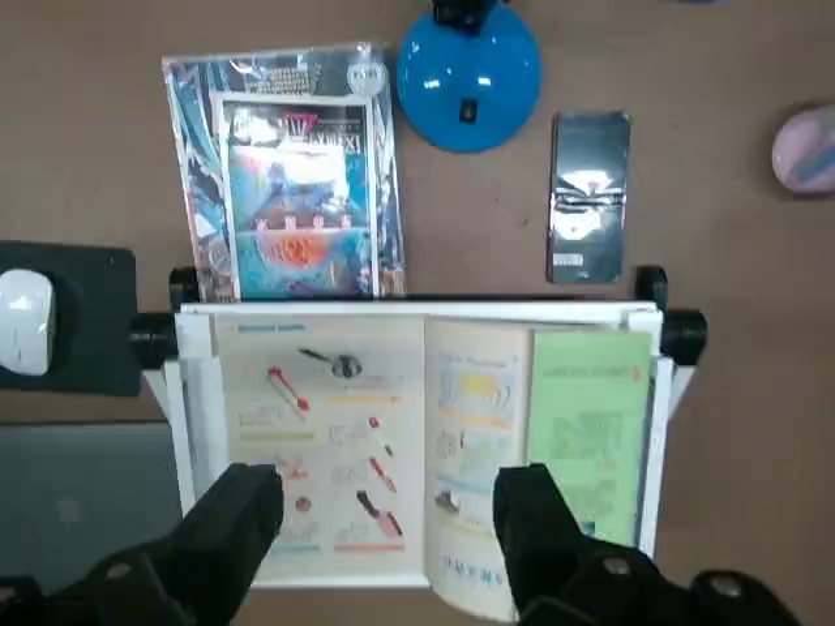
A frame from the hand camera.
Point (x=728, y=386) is 0.000 meters above the table.
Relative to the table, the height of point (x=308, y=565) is 0.129 meters.
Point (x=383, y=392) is 0.127 meters above the table.
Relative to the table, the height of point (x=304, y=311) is 0.120 meters.
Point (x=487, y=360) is 0.163 meters above the table.
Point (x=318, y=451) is 0.127 meters above the table.
